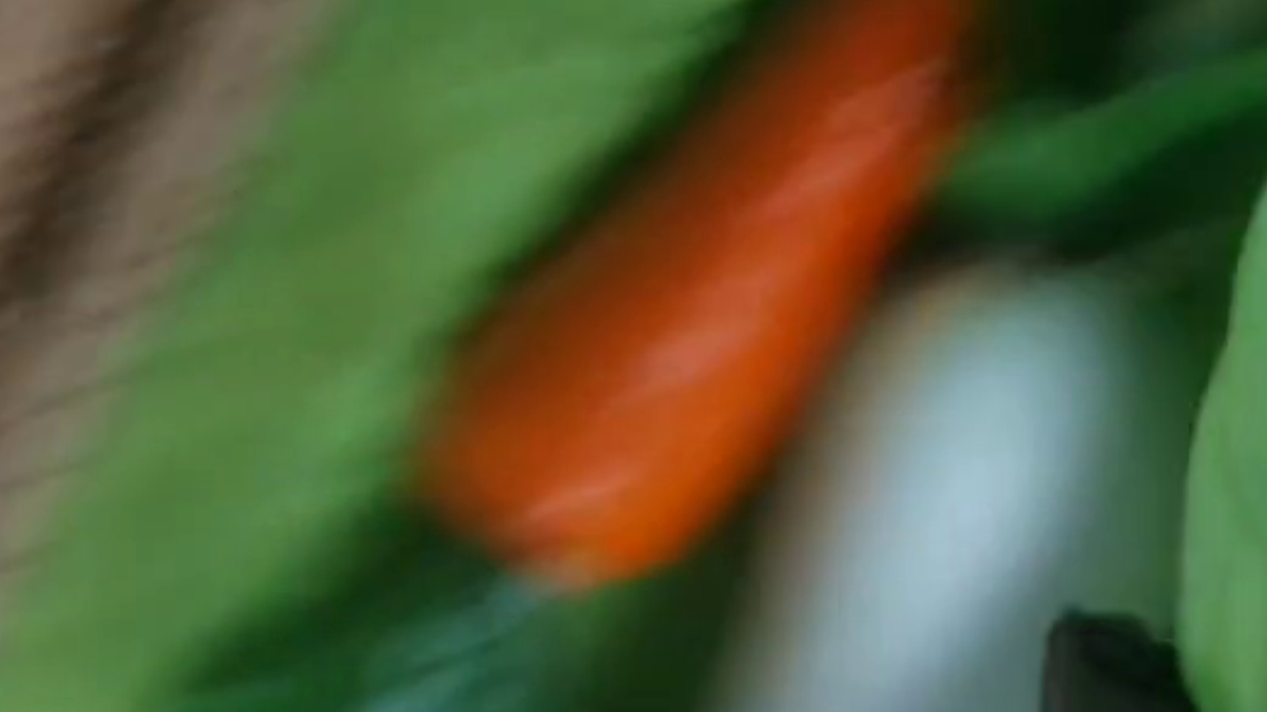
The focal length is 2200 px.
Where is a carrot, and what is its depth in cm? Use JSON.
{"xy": [737, 281], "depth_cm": 27.9}
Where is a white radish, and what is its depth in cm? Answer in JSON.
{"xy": [905, 649], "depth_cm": 29.4}
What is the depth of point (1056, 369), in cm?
28.6
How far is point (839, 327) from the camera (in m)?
0.293
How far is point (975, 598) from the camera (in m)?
0.289
